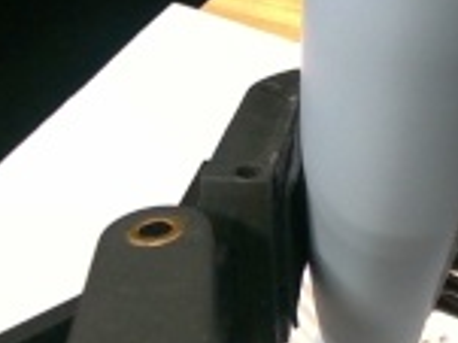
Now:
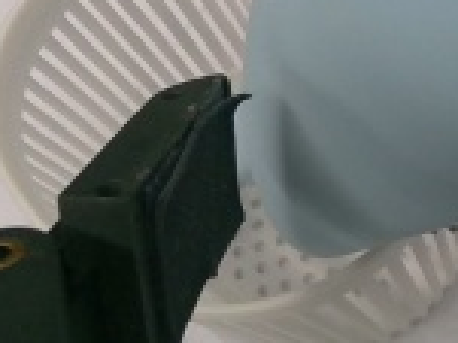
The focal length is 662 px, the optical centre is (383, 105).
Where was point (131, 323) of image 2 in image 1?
on the gripper
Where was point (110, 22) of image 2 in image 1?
hidden
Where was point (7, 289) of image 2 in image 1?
on the gripper
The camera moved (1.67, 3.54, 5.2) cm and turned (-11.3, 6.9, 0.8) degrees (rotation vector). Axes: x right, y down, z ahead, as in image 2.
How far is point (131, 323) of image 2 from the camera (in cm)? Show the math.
In image 1: it moves with the camera, so can't triangulate
Depth by eye ≈ 7.2 cm
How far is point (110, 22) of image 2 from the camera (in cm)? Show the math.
In image 1: hidden, so can't triangulate
Depth by eye ≈ 21.6 cm
